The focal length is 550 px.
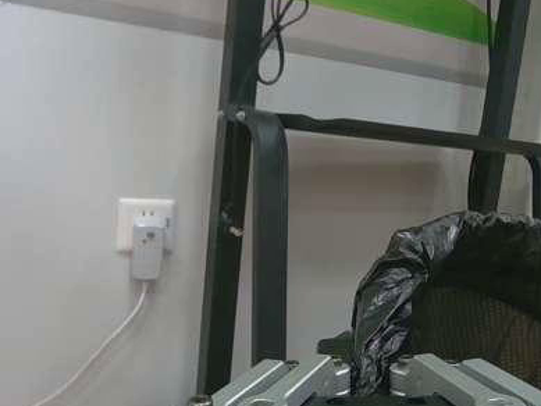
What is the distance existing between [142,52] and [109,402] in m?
0.555

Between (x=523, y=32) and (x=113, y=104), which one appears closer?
(x=113, y=104)

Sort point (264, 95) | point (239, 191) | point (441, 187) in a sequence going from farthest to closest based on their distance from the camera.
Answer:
point (441, 187) > point (264, 95) > point (239, 191)

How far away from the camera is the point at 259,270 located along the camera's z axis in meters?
0.656

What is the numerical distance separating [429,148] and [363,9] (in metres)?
0.294

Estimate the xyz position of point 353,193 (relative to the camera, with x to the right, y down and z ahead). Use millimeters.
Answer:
(157, -17, 1015)

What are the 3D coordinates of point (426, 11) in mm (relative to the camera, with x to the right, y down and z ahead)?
(293, -360, 1008)

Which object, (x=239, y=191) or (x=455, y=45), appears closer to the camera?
(x=239, y=191)

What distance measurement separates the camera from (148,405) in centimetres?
93.3

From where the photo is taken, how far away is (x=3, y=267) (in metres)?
0.817

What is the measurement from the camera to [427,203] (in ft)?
3.568

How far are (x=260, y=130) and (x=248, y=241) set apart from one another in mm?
313

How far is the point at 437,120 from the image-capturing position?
3.488 ft

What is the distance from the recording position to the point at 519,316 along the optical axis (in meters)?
0.276

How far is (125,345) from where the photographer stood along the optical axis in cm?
90.3

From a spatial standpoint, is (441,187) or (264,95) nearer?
(264,95)

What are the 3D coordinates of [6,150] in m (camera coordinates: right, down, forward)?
(-0.358, -0.070, 0.793)

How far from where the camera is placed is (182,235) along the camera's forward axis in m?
0.907

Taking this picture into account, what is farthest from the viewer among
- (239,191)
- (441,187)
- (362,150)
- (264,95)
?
(441,187)

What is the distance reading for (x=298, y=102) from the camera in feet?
3.103

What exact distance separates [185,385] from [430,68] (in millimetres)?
737

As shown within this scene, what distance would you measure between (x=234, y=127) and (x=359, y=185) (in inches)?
13.65

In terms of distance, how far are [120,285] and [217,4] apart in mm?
461
